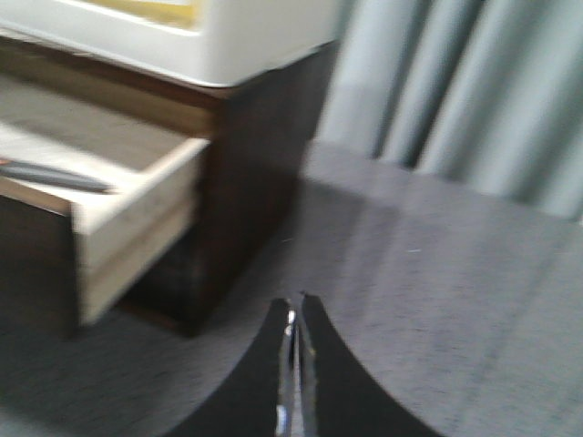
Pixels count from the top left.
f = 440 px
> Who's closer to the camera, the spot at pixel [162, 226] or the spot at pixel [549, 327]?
the spot at pixel [162, 226]
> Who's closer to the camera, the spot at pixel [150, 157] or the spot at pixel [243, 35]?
the spot at pixel [243, 35]
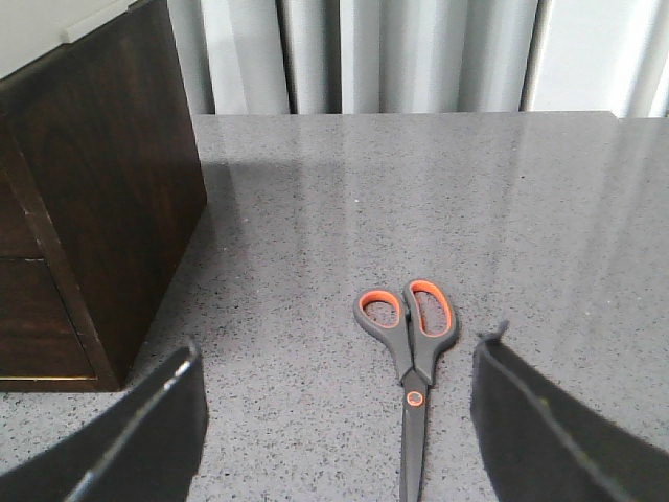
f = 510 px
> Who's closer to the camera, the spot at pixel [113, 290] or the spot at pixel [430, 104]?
the spot at pixel [113, 290]
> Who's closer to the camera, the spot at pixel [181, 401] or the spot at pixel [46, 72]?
the spot at pixel [181, 401]
